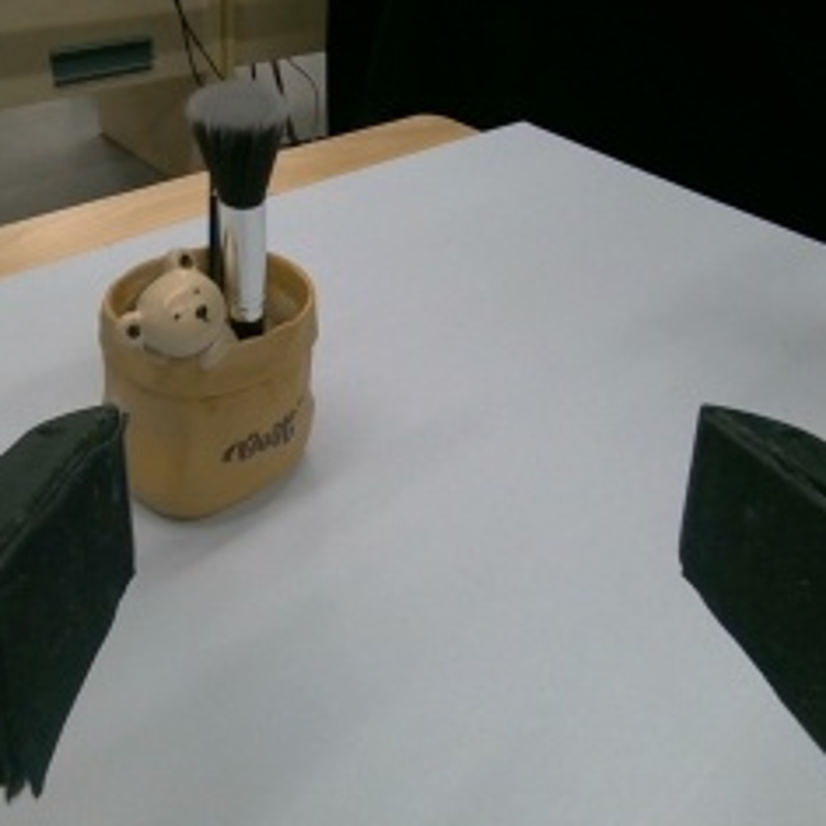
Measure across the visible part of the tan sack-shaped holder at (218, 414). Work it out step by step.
Real size: about 7.4 cm
Edge pixels: (105, 392), (308, 380)
Size in the image = sqrt((308 - 105)^2 + (392 - 380)^2) = 203 px
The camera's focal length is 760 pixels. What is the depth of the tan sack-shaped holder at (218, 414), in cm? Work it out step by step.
Distance from the camera = focal length * real size / size in the image = 760 * 7.4 / 203 = 27.7 cm
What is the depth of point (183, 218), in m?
0.520
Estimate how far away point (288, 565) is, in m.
0.280
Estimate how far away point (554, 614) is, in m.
0.271
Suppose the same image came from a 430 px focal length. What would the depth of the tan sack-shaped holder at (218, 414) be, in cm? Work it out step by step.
Distance from the camera = focal length * real size / size in the image = 430 * 7.4 / 203 = 15.7 cm
